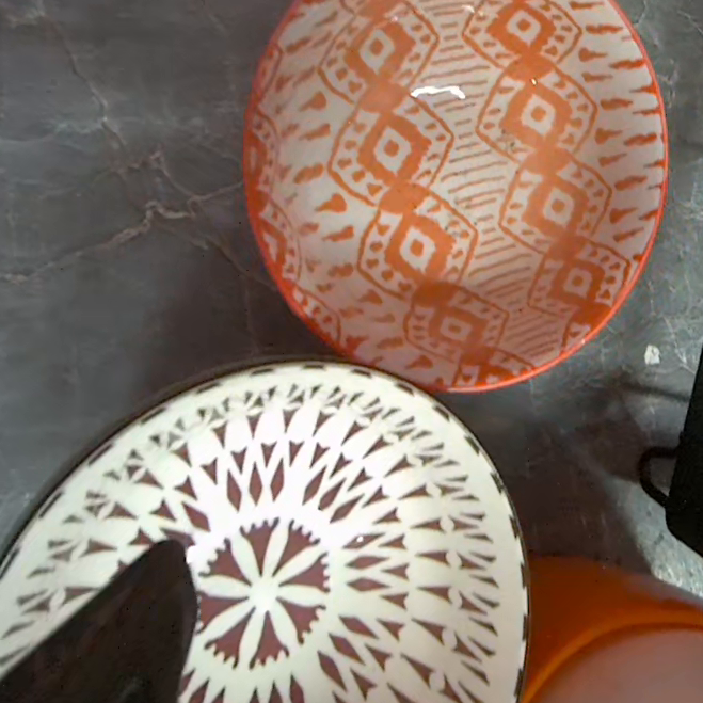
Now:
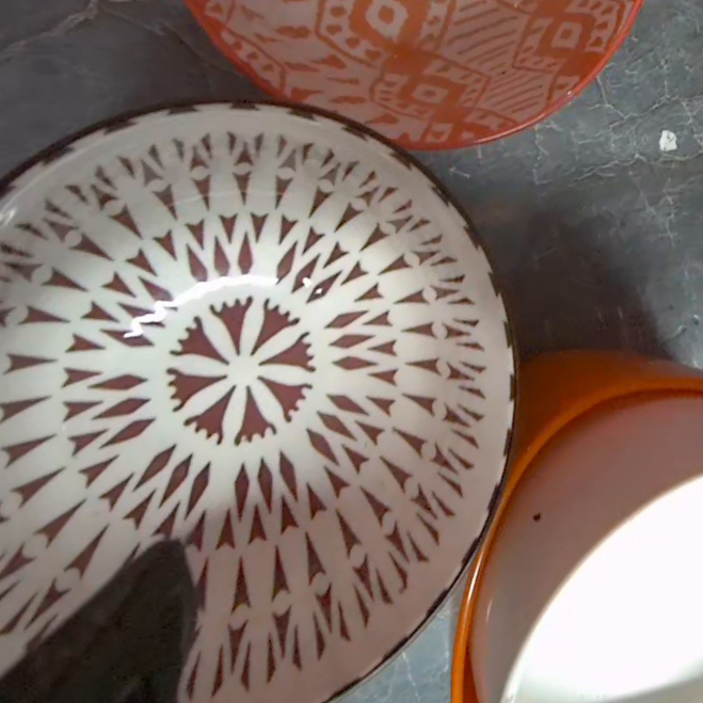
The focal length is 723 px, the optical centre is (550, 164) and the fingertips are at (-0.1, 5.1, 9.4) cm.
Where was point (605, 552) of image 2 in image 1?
out of view
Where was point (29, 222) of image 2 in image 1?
[113, 469]
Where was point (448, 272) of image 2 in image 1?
[469, 508]
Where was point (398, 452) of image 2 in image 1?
[406, 680]
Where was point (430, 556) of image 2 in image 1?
out of view
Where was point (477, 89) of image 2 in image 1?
[497, 326]
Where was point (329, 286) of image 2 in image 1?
[350, 508]
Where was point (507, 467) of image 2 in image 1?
out of view
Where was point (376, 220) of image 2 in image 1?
[403, 452]
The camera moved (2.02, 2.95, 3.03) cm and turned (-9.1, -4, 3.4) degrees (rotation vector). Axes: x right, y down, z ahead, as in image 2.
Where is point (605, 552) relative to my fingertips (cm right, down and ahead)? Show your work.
Match in image 1: out of view, so can't triangulate
Depth ≈ 14.4 cm
Right of the camera ≈ 1.1 cm
Down from the camera ≈ 7.2 cm
Offset = (right, down, depth) − fingertips = (1.1, 7.2, 14.4) − (-0.1, 5.1, 9.4) = (1.2, 2.1, 5.0) cm
Between the fingers? no
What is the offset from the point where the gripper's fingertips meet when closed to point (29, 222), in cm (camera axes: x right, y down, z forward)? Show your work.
Match in image 1: (113, 469)
Lens distortion: small
Corrected for the turn = (113, 469) rotated by (9.1, 4, -3.4) degrees = (213, 354)
Shift in x = 213 − 29 = 184 px
Pixels from centre = 213 − 550 = -337 px
Depth = (focal length × move right − pixels from centre × move ahead) / shift = (723 × 2.02 − (-337) × 3.03) / 184 = (1460.46 − (-1021.11)) / 184 = 2481.57 / 184 = 13.5 cm
Right of the camera = (x − centre x) × depth / focal length = (29 − 550) × 13.5 / 723 = -9.7 cm
Down from the camera = (y − centre y) × depth / focal length = (222 − 164) × 13.5 / 723 = 1.1 cm
Offset = (right, down, depth) − fingertips = (-9.7, 1.1, 13.5) − (-0.1, 5.1, 9.4) = (-9.6, -4.0, 4.1) cm
Between the fingers? no
